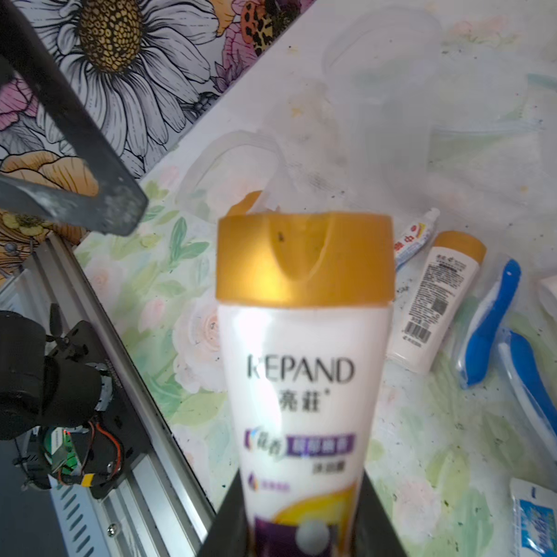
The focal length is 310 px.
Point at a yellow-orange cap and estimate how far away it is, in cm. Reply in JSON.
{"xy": [319, 260], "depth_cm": 6.2}
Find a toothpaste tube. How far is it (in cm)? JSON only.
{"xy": [535, 501], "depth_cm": 20.4}
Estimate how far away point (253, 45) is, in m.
0.57
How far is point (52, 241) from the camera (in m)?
0.49
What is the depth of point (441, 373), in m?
0.25
